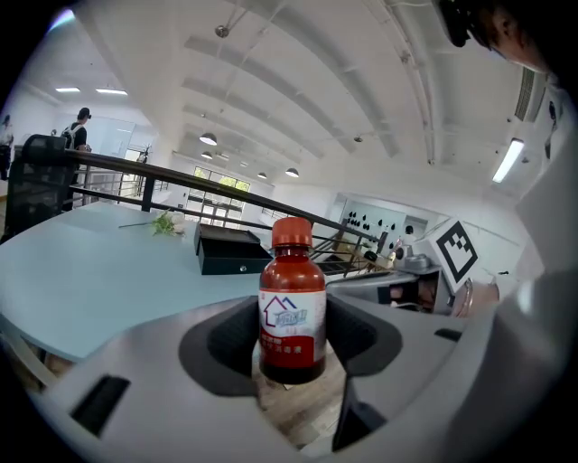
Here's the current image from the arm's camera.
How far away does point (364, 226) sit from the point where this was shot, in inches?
233.0
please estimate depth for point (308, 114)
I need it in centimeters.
301.5
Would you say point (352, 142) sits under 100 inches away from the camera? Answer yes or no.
no
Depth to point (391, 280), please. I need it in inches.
4.8
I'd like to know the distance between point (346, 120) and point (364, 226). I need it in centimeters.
452.9
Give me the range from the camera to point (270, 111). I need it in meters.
3.094
